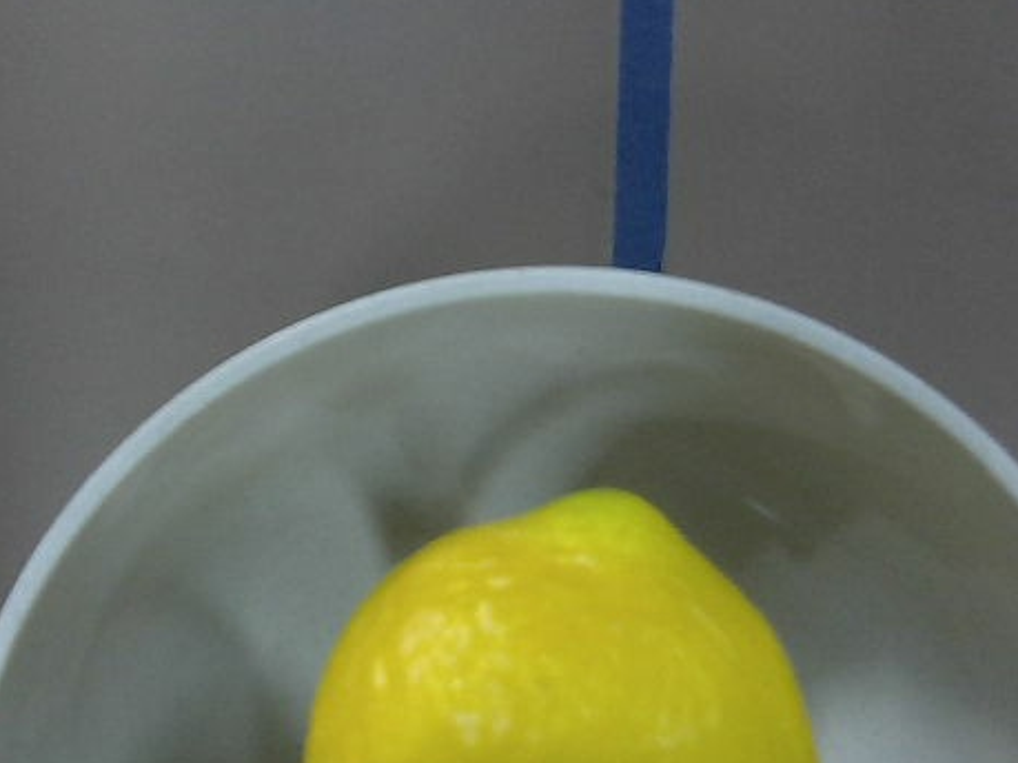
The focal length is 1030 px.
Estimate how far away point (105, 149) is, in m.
0.196
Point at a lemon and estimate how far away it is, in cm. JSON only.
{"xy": [562, 755], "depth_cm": 10.8}
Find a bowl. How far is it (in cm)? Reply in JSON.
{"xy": [347, 446], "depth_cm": 17.2}
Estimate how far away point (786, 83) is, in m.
0.191
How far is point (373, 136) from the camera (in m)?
0.194
